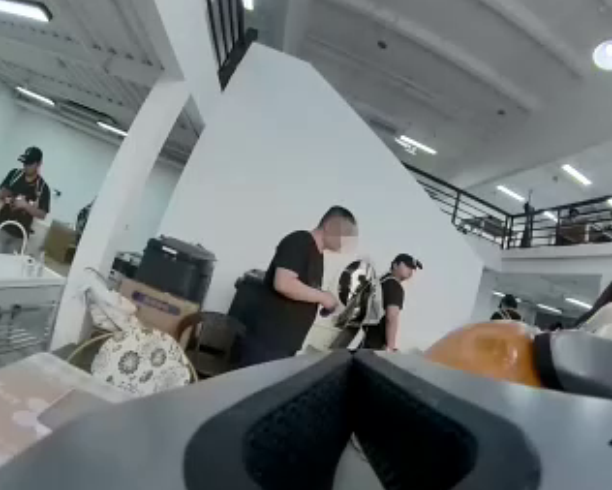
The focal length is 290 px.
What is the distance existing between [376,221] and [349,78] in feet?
15.212

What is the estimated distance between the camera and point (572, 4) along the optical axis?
251.7cm

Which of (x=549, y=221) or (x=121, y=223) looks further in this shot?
(x=549, y=221)

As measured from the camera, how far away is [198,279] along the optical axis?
90.64 inches

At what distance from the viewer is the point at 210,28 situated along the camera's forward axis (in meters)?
2.294

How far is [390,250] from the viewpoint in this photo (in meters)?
3.208

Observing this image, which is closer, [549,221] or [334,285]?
[334,285]

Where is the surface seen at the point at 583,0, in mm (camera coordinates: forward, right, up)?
(2336, 4171, 3669)

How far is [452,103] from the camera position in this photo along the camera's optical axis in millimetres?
5595

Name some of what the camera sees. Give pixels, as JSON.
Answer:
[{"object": "food", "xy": [490, 351]}]

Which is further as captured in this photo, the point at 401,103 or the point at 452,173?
the point at 452,173

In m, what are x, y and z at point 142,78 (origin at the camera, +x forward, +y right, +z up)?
(2.483, -1.674, 1.600)

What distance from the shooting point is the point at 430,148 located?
728.7cm

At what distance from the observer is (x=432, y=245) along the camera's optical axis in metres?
3.294

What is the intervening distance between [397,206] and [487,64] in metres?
4.041

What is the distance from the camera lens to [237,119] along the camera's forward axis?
301.8cm

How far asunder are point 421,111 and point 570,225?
419.6 centimetres

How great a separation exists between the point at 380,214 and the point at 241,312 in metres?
1.855
